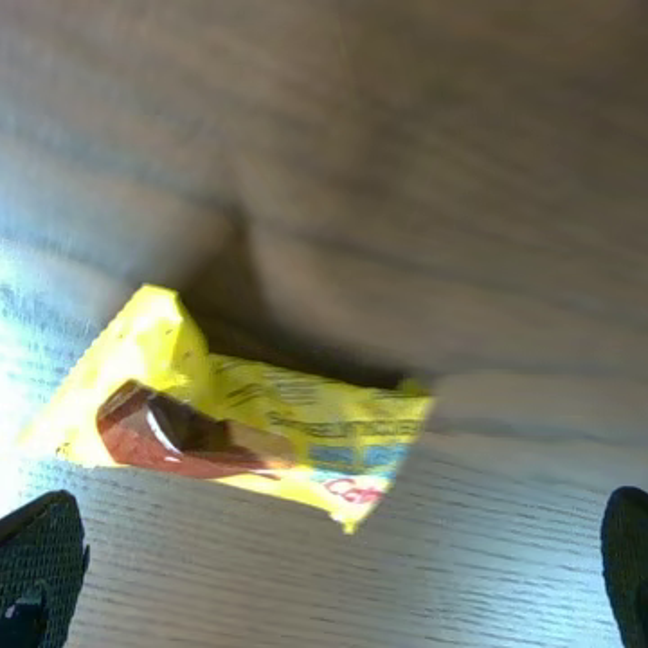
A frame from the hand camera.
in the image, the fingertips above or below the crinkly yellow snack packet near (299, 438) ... below
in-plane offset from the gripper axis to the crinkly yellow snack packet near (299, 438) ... 0.009m left, 0.025m down
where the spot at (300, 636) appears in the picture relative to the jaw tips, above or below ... below
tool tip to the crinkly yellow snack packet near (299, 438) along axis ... 0.061m
